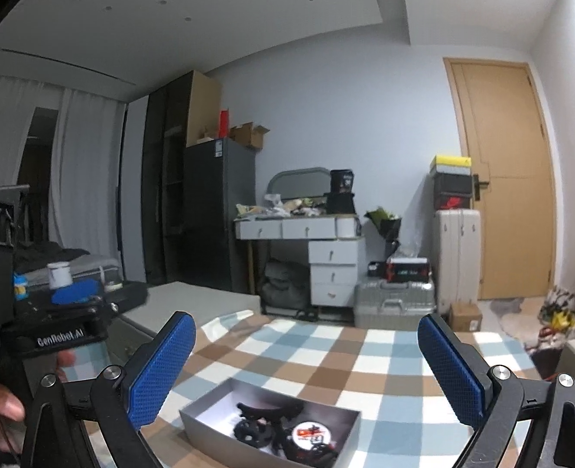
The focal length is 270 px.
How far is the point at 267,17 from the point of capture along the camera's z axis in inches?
70.09

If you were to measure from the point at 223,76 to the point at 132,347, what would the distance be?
3.07m

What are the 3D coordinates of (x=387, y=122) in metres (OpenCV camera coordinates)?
(0.831, -0.948, 2.008)

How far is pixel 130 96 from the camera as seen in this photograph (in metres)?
2.76

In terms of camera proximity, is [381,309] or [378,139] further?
[378,139]

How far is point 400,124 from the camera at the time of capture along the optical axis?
1.96 metres

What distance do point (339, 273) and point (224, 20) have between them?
2345 mm

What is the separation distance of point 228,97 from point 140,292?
3.02 meters

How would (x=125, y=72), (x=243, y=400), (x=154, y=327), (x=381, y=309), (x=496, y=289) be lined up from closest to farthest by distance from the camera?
(x=243, y=400) → (x=154, y=327) → (x=381, y=309) → (x=496, y=289) → (x=125, y=72)

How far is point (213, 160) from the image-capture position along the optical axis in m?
2.15

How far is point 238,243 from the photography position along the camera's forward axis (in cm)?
224.3

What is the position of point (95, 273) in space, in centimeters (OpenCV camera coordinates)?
(-128.8, 25.2, 144.0)

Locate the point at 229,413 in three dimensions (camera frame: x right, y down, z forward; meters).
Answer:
(-0.086, 0.249, 0.308)

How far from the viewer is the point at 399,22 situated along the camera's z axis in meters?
1.83

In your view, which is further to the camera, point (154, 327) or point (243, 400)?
point (154, 327)

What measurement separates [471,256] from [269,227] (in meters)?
1.42

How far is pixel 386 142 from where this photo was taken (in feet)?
6.64

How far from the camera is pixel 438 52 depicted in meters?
1.72

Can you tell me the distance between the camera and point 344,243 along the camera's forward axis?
1.77 m

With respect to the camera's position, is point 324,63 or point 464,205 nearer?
point 464,205

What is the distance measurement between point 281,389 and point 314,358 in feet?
0.39

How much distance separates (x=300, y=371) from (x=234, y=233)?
1839 millimetres

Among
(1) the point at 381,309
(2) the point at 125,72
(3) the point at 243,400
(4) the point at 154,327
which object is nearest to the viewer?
(3) the point at 243,400
